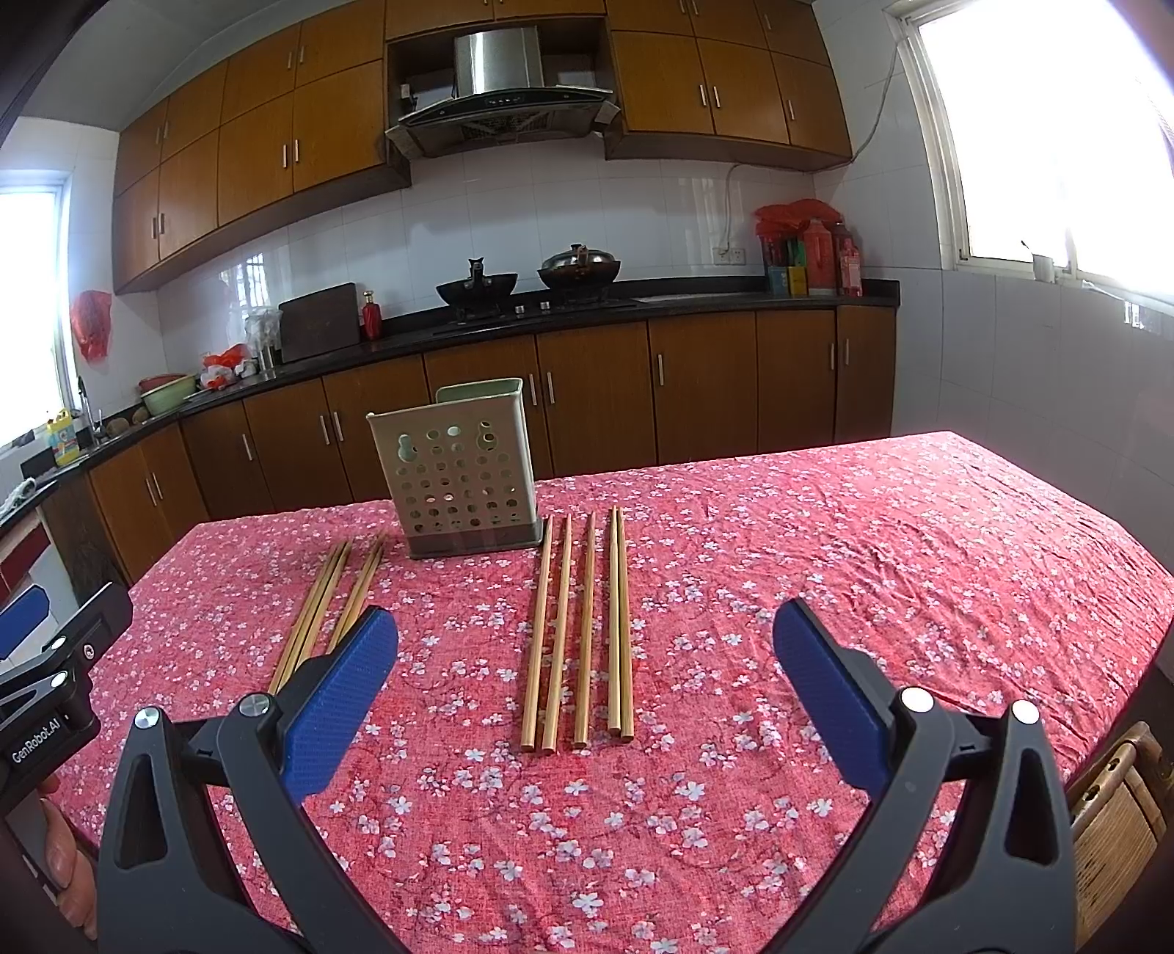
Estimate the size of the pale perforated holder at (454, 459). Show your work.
True size ≈ 15.5 cm
Edges: (443, 387), (465, 552)
Size in the image = √((465 - 443)² + (552 - 387)²) = 166 px
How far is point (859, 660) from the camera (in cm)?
7.2
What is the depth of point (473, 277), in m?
1.415
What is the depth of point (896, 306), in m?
1.527
